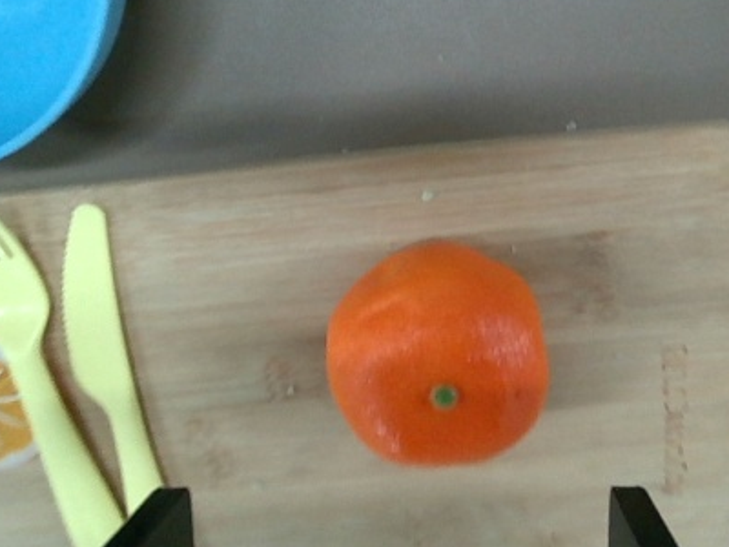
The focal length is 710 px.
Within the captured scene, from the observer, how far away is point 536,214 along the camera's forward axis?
0.249m

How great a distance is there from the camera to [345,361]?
22.1cm

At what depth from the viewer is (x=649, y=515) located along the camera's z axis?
131mm

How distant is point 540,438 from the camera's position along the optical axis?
279mm

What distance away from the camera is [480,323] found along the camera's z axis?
0.687 feet

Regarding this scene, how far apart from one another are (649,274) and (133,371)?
7.80 inches

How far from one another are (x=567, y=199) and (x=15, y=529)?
0.845 ft

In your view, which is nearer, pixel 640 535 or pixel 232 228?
pixel 640 535

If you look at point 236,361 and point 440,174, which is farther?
point 236,361

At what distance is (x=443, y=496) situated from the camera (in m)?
0.292

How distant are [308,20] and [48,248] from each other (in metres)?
0.124

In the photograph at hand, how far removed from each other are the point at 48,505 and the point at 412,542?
0.485 ft

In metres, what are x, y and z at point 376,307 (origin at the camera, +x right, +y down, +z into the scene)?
(0.004, 0.010, 0.218)

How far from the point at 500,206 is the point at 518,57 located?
5.4cm

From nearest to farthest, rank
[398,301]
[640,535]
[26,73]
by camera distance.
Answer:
[640,535] < [398,301] < [26,73]

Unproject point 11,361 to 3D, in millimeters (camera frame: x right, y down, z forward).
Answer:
(-128, 32, 276)

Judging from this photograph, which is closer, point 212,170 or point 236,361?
point 212,170

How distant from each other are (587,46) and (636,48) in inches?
0.71

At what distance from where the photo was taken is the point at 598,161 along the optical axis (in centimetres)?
24.1

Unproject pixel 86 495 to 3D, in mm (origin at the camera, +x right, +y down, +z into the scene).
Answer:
(-108, 87, 295)

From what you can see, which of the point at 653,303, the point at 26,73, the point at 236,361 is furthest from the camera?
the point at 236,361

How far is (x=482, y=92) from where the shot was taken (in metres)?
0.249

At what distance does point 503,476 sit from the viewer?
287 millimetres
